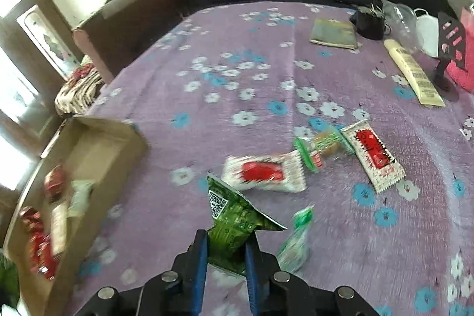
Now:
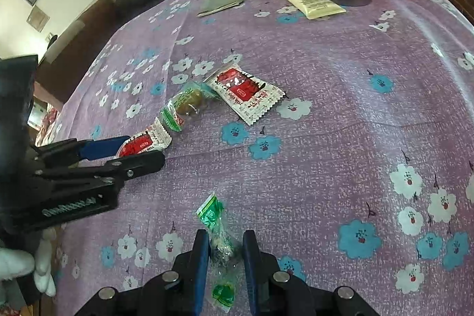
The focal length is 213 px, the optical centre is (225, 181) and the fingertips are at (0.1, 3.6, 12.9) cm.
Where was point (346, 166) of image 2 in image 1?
[431, 249]
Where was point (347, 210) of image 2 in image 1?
[424, 279]
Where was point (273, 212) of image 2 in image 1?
[383, 272]
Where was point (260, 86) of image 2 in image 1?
[391, 161]
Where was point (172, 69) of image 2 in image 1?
[297, 94]
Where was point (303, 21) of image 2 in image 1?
[415, 102]
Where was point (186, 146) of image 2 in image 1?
[318, 190]
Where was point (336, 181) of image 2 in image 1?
[423, 258]
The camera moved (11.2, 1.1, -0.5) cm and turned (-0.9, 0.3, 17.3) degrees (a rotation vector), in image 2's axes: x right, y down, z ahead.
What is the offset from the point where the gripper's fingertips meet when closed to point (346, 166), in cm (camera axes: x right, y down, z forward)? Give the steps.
Same point in image 1: (431, 249)
Lens distortion: too large to triangulate
Depth ≈ 11.9 cm
Right of the camera ≈ 7.6 cm
Down from the camera ≈ -0.9 cm
Offset = (right, down, depth) - fingertips = (7.6, -0.9, 11.9) - (0.1, 3.6, 12.9) = (7.5, -4.5, -1.0) cm
Between the fingers? no
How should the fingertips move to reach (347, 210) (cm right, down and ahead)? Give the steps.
Same point in image 1: (424, 279)
Lens distortion: too large to triangulate
Depth ≈ 11.1 cm
Right of the camera ≈ 7.2 cm
Down from the camera ≈ 1.7 cm
Offset = (right, down, depth) - fingertips = (7.2, 1.7, 11.1) - (0.1, 3.6, 12.9) = (7.1, -1.9, -1.8) cm
Between the fingers? no
